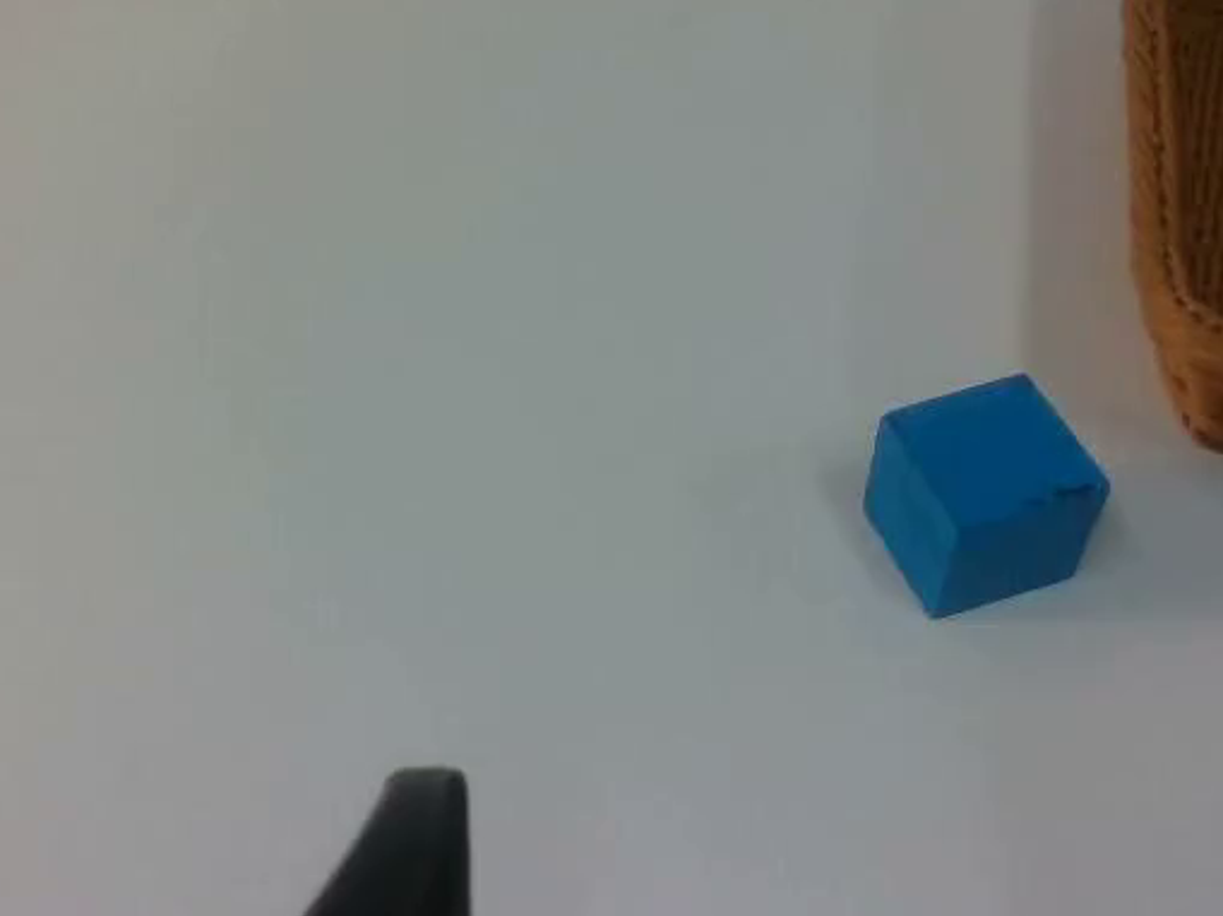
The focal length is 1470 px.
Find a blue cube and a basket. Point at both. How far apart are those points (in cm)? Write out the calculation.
Blue cube: at (981, 491), depth ≈ 43.5 cm
Basket: at (1202, 174), depth ≈ 57.4 cm
Difference in the image plane ≈ 17.6 cm
Depth difference = 57.4 − 43.5 = 13.9 cm
Distance = √(difference in the image plane² + depth difference²) = √(17.6² + 13.9²) = 22.4 cm
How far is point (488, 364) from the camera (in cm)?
54.5
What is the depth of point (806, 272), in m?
0.567
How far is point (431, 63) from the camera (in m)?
0.666
